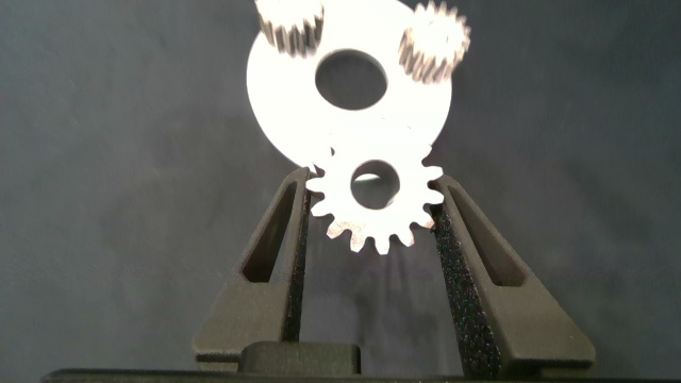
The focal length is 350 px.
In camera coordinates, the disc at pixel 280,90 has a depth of 9.0 in.
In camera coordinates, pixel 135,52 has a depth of 9.1 in.
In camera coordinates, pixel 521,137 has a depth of 9.7 in.
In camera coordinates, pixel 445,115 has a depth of 9.3 in.
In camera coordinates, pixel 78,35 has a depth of 9.0 in.
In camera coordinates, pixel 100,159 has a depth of 8.4 in.
